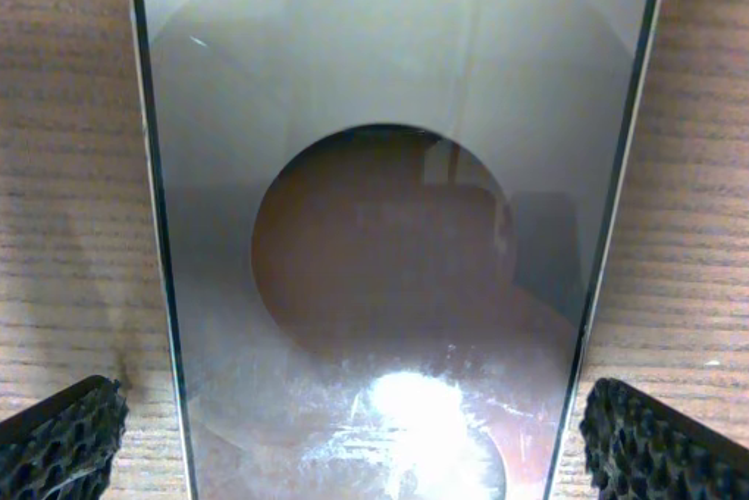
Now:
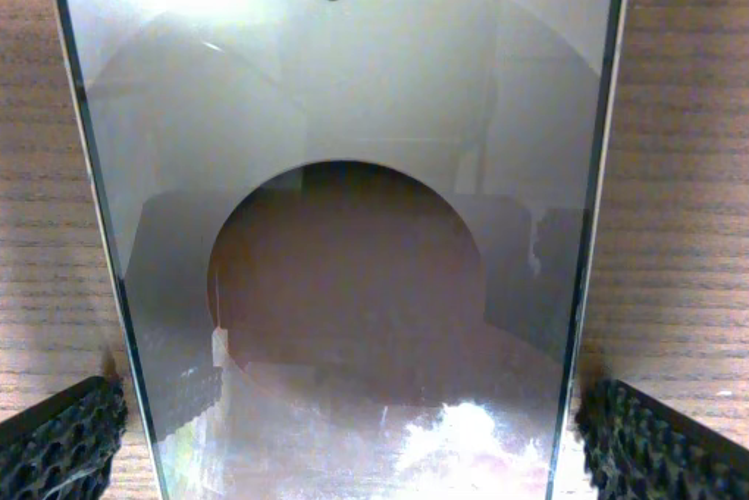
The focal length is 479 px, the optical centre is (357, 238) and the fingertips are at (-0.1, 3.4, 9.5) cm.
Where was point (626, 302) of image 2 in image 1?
[632, 274]
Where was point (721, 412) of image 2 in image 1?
[709, 381]
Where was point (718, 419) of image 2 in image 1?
[706, 388]
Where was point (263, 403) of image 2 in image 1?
[296, 360]
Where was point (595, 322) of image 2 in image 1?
[607, 291]
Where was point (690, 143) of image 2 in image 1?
[699, 128]
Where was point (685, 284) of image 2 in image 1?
[685, 259]
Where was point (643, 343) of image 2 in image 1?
[645, 313]
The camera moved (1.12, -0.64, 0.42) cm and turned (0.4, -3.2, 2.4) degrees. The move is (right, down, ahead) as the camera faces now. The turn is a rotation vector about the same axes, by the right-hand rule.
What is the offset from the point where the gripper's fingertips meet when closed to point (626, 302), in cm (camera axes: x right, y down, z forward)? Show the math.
Same point in image 1: (632, 274)
Lens distortion: small
Without the rotation = (632, 274) rotated by (-0.4, 3.2, -2.4) degrees = (670, 266)
Parallax in x = 670 - 626 = 44 px
Pixels from centre = 670 - 357 = 313 px
Depth = (focal length * move right - pixels from centre * move ahead) / parallax = (479 * 1.12 - 313 * 0.42) / 44 = (536.48 - 131.46) / 44 = 405.02 / 44 = 9.2 cm
Right of the camera = (x - centre x) * depth / focal length = (626 - 357) * 9.2 / 479 = 5.2 cm
Down from the camera = (y - centre y) * depth / focal length = (302 - 238) * 9.2 / 479 = 1.2 cm
From the fingertips = (right, down, depth) - fingertips = (5.2, 1.2, 9.2) - (-0.1, 3.4, 9.5) = (5.3, -2.2, -0.3) cm
Between the fingers? no
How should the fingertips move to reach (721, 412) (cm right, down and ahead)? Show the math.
Same point in image 1: (709, 381)
Lens distortion: small
Without the rotation = (709, 381) rotated by (-0.4, 3.2, -2.4) degrees = (759, 375)
Parallax in x = 759 - 721 = 38 px
Pixels from centre = 759 - 357 = 402 px
Depth = (focal length * move right - pixels from centre * move ahead) / parallax = (479 * 1.12 - 402 * 0.42) / 38 = (536.48 - 168.84) / 38 = 367.64 / 38 = 9.7 cm
Right of the camera ~ 7.5 cm
Down from the camera ~ 3.6 cm
From the fingertips = (right, down, depth) - fingertips = (7.5, 3.6, 9.7) - (-0.1, 3.4, 9.5) = (7.6, 0.2, 0.2) cm
Between the fingers? no
